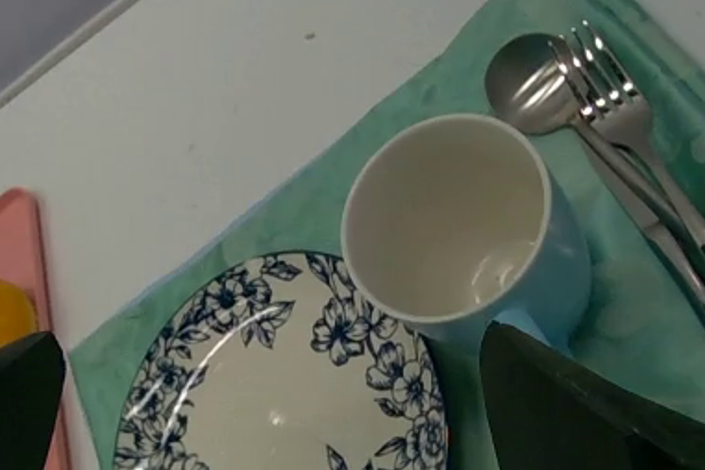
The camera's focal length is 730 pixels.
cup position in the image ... (459, 235)
